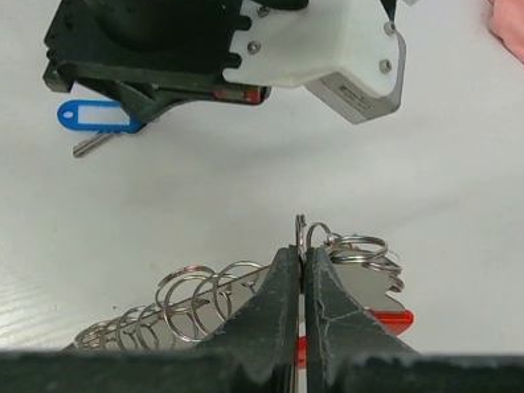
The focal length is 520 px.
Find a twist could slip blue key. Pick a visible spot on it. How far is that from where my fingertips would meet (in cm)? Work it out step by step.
Where the fingertips would meet: pixel (304, 257), depth ≈ 14.9 cm
Twist could slip blue key: pixel (106, 117), depth ≈ 31.1 cm
Forward = object depth - fingertip depth = 31.1 - 14.9 = 16.2 cm
Right of the fingertips ≈ -12.2 cm
Down from the fingertips ≈ -6.6 cm
Total distance = sqrt(forward^2 + right^2 + down^2) = sqrt(16.2^2 + (-12.2)^2 + (-6.6)^2) = 21.3 cm
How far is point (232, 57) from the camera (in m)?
0.20
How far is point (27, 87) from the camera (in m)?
0.31
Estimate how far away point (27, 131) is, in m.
0.30
